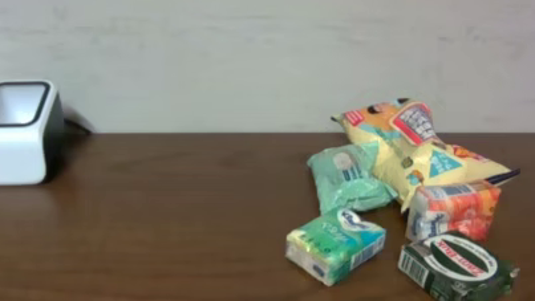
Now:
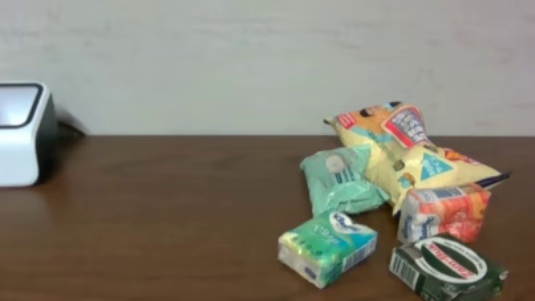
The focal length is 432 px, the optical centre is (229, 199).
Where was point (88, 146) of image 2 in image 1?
[94, 144]
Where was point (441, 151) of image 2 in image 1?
[450, 148]
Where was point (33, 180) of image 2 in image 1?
[41, 179]
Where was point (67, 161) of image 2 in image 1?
[73, 159]
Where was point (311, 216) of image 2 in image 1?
[319, 214]
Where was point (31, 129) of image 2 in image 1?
[38, 127]
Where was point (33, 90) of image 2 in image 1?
[40, 89]
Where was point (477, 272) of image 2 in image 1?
[487, 270]
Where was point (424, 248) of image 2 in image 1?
[433, 246]
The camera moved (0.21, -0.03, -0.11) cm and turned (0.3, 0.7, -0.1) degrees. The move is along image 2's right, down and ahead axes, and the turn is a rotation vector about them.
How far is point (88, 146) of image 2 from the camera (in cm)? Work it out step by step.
Same point in image 1: (94, 144)
Lens distortion: small
With the camera's turn undone = (94, 144) rotated by (-0.3, -0.7, 0.1) degrees = (88, 146)
Shift in x = 88 − 88 = 0 px, too small to triangulate
Depth ≈ 58.2 cm
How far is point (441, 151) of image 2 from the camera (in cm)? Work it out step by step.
Same point in image 1: (450, 148)
Lens distortion: small
With the camera's turn undone = (450, 148) rotated by (-0.3, -0.7, 0.1) degrees = (443, 151)
Shift in x = 443 − 441 = 2 px, too small to triangulate
Depth ≈ 44.1 cm
